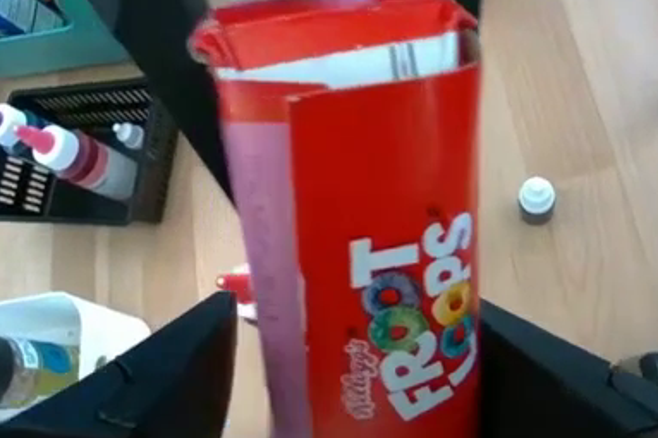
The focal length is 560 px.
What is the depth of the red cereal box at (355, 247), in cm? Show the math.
Actual span: about 3.0 cm
Edge pixels: (249, 266), (474, 226)
Span in pixels = sqrt((474 - 249)^2 + (266 - 226)^2) = 229 px
Distance = focal length * actual span / span in pixels = 560 * 3.0 / 229 = 7.3 cm
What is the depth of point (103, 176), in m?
0.40
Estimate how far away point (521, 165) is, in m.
0.34
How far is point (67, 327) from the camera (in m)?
0.42
